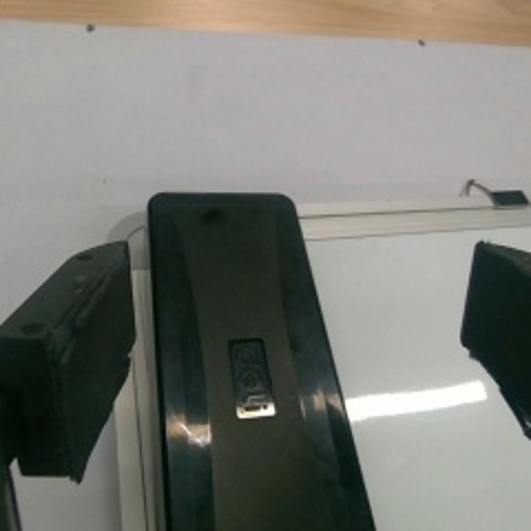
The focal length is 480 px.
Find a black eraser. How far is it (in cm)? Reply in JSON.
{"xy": [244, 366], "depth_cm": 12.8}
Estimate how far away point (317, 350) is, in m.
0.134
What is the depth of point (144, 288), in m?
0.165
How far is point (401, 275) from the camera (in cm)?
19.1
